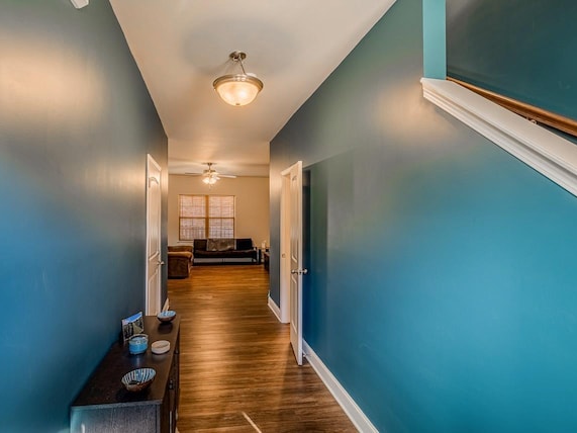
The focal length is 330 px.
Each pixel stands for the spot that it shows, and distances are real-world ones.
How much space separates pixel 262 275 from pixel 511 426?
7318 mm

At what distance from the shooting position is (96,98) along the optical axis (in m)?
1.70

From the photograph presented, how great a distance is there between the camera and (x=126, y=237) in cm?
236

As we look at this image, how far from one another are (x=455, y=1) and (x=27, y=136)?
9.11 ft

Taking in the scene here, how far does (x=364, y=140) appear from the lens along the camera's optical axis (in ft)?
7.67

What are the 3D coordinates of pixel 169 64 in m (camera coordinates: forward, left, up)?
(2.75, 0.99, 1.26)

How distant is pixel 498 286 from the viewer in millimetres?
1307

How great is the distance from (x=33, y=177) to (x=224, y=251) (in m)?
9.18

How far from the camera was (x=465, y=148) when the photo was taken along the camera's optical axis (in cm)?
146

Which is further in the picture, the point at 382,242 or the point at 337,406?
the point at 337,406

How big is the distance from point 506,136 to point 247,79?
5.90 feet

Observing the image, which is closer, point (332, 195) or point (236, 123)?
point (332, 195)

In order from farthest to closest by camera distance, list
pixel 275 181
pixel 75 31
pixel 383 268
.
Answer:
1. pixel 275 181
2. pixel 383 268
3. pixel 75 31

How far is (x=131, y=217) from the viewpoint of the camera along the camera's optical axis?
2515mm

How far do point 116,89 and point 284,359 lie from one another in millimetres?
2933

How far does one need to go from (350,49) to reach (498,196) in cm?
171

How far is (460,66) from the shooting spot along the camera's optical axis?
7.55ft

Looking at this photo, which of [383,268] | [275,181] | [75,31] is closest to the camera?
[75,31]

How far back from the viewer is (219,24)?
2.19 metres

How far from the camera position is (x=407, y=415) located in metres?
1.84

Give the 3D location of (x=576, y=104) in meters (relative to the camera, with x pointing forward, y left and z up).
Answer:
(1.43, -1.25, 0.48)

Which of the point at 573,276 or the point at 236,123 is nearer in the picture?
the point at 573,276

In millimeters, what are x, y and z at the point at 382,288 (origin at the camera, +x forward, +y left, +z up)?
(2116, -600, -461)
